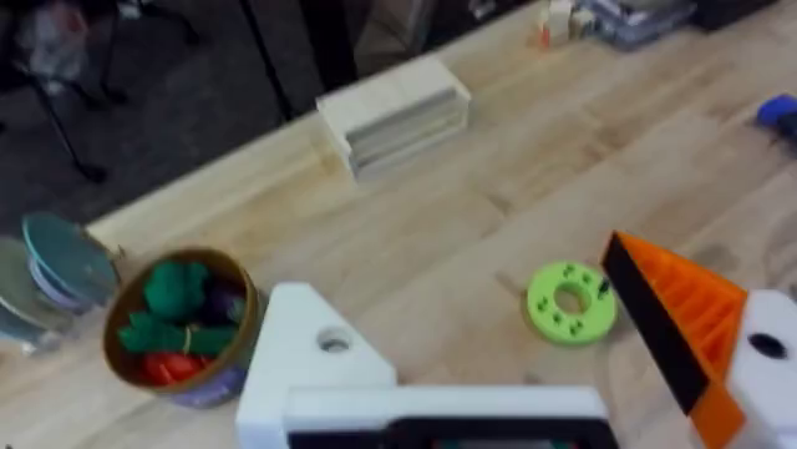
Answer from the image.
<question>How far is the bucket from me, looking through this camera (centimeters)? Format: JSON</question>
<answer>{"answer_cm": 43.6}</answer>
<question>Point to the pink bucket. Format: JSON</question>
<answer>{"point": null}</answer>
